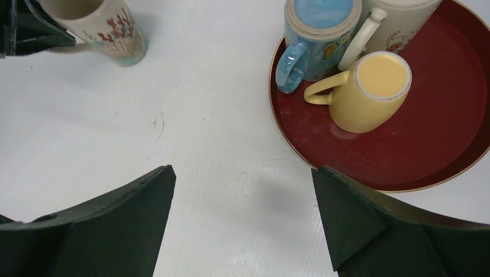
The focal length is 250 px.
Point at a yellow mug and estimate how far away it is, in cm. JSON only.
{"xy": [366, 98], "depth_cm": 25.8}
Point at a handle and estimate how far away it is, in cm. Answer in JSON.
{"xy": [378, 14], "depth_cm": 27.0}
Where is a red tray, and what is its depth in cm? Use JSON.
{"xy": [427, 144], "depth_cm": 32.9}
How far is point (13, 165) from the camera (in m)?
0.455
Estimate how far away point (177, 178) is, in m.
0.389
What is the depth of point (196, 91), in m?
0.413
